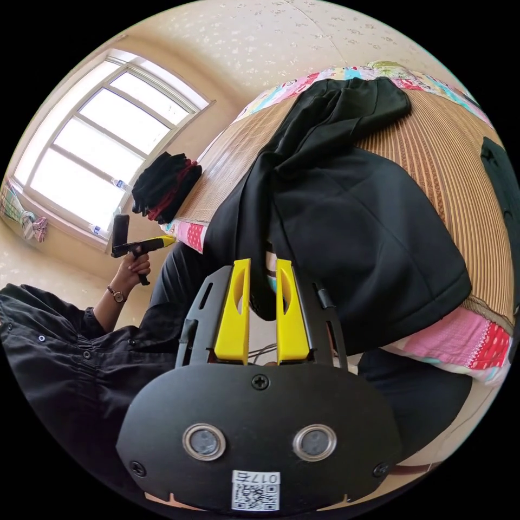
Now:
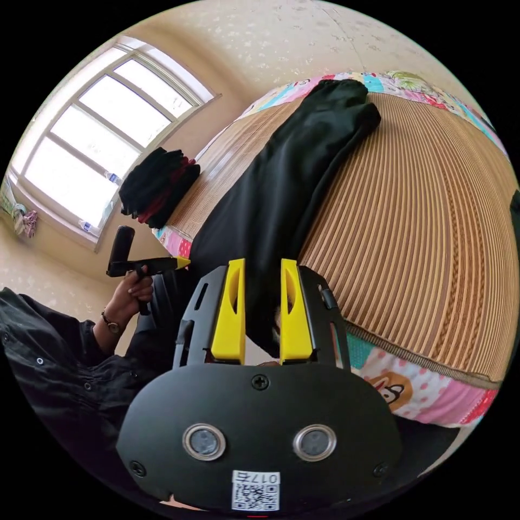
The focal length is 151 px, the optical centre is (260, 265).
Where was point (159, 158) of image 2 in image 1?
[165, 162]
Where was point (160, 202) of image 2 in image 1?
[168, 199]
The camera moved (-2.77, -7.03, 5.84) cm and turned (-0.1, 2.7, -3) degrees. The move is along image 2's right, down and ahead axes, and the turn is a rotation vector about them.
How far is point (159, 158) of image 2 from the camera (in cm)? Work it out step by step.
Match in image 1: (165, 162)
Lens distortion: too large to triangulate
Depth ≈ 42.4 cm
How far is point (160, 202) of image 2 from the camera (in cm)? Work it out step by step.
Match in image 1: (168, 199)
Lens distortion: too large to triangulate
Depth ≈ 50.7 cm
